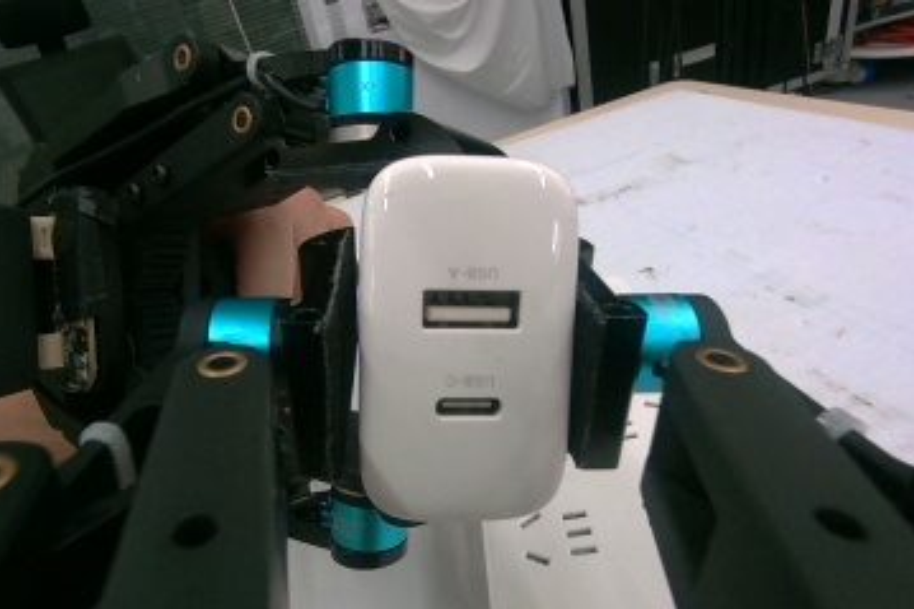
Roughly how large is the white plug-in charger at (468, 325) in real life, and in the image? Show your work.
True span ≈ 5.6 cm
Edges: (468, 156), (468, 518)
Span in the image = 518 - 156 = 362 px
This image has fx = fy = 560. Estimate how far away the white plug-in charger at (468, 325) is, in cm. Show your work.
Distance from the camera = focal length · true span / span in the image = 560 · 5.6 / 362 = 8.7 cm
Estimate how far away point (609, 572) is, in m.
0.161
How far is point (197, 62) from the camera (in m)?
0.108
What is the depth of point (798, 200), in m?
0.357
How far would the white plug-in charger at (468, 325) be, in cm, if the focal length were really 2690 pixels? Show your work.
Distance from the camera = focal length · true span / span in the image = 2690 · 5.6 / 362 = 41.6 cm
